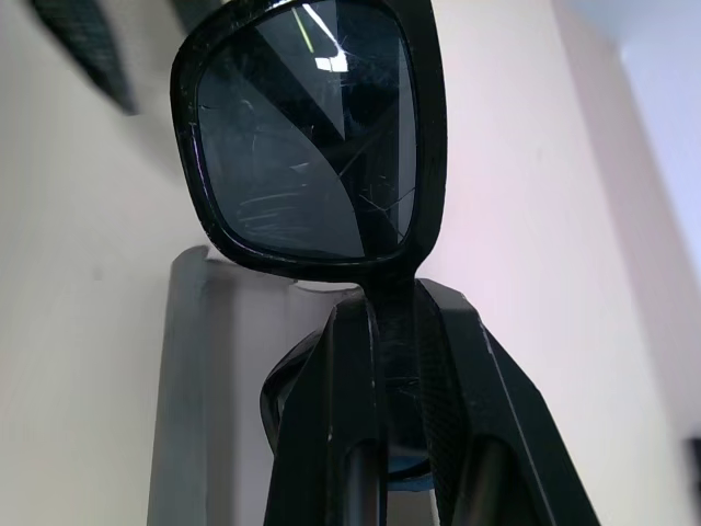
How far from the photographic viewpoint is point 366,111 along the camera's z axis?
9.3 centimetres

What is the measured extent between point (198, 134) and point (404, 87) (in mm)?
45

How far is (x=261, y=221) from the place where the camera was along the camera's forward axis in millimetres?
100

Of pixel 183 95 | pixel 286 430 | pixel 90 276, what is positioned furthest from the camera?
pixel 90 276

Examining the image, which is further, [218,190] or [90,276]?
[90,276]

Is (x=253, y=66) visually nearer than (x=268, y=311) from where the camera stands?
Yes

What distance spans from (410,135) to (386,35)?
21mm

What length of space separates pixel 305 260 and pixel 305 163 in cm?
2.2

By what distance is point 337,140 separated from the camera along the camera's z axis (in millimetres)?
96

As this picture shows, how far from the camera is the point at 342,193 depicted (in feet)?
0.324

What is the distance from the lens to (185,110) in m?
0.091

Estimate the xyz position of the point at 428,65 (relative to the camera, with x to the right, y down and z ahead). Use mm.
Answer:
(17, -41, 88)

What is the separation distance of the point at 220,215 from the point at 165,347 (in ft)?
0.337

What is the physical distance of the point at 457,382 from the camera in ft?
0.210

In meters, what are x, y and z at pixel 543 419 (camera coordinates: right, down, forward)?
(0.030, 0.024, 0.064)

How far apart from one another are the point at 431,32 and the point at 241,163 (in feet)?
0.159

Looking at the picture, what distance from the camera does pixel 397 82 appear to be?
0.090 meters

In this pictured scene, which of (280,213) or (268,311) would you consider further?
(268,311)

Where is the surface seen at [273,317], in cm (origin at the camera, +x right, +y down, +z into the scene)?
(-3.5, 2.7, 21.1)

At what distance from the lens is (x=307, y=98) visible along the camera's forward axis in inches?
3.67

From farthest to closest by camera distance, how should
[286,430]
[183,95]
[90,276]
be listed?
1. [90,276]
2. [183,95]
3. [286,430]

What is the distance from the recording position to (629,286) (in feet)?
1.485

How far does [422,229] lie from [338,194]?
0.068ft
